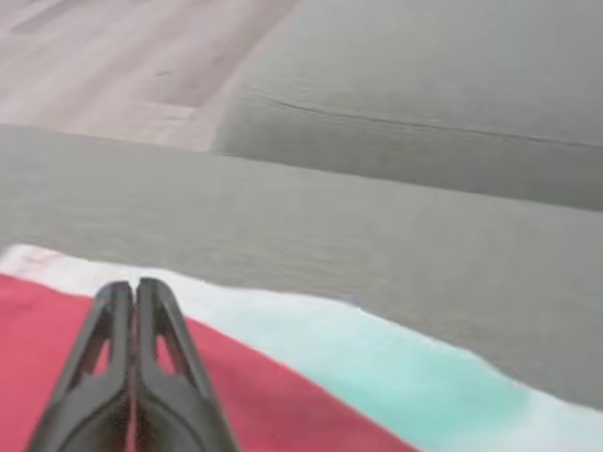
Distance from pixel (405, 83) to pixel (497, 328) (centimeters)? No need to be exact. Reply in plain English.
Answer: The 3D distance between pixel (497, 328) and pixel (405, 83) comes to 27 cm.
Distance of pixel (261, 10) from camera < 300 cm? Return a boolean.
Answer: true
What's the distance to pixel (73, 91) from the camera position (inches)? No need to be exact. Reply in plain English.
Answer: Pixel (73, 91) is at a depth of 48 in.
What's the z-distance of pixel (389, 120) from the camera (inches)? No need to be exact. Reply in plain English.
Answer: Along the camera's viewing axis, pixel (389, 120) is 17 in out.
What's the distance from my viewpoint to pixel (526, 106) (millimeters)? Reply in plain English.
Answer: From where the picture was taken, pixel (526, 106) is about 425 mm away.
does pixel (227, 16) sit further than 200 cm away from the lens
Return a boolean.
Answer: false
